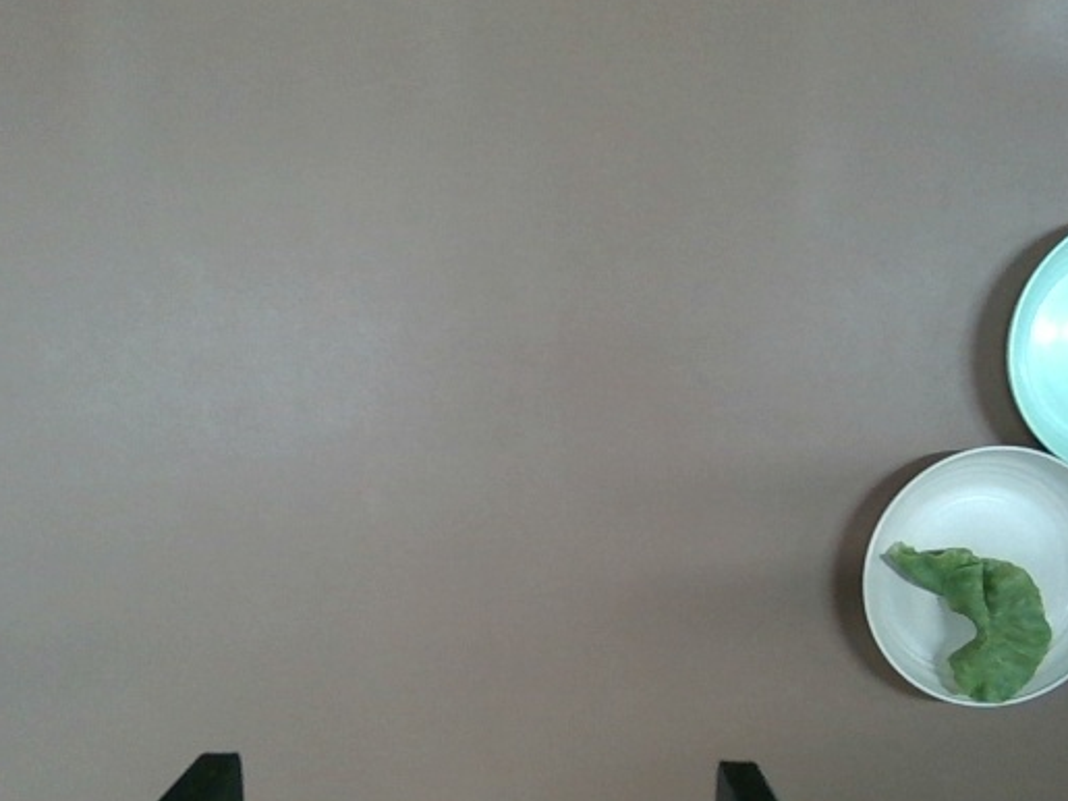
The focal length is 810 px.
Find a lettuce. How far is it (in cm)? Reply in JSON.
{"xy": [977, 619], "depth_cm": 59.9}
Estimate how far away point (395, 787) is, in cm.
64.0
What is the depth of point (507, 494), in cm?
61.4
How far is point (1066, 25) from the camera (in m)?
0.579
